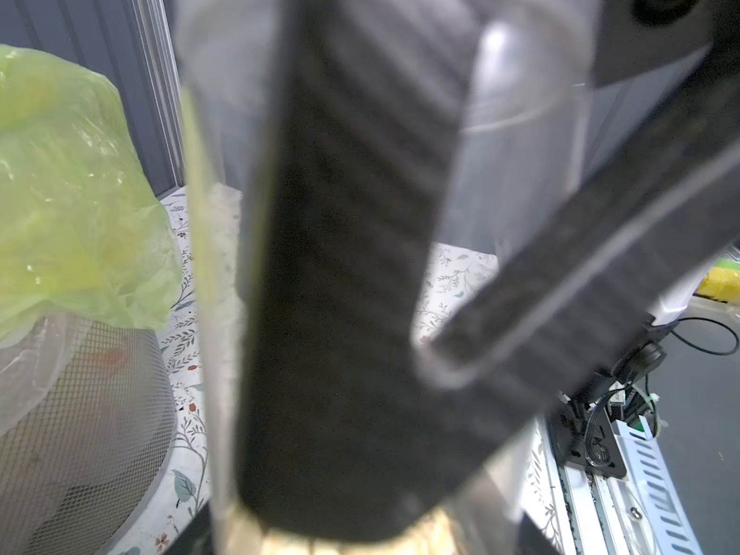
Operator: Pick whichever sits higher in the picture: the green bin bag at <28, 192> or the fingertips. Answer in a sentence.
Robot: In the picture, the green bin bag at <28, 192> appears higher than the fingertips.
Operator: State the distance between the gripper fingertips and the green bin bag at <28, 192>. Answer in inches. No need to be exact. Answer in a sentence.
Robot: The green bin bag at <28, 192> is located 6 inches from the end effector's fingertips.
